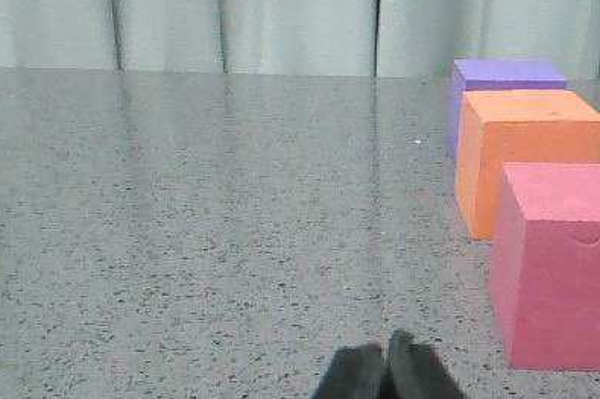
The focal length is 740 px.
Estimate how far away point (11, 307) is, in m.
0.305
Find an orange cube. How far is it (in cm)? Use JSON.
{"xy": [511, 126], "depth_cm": 35.2}
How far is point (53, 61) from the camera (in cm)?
69.9
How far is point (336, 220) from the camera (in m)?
0.393
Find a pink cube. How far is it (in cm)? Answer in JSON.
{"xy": [596, 248], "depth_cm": 25.1}
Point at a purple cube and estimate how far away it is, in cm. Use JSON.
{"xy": [470, 73], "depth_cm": 45.4}
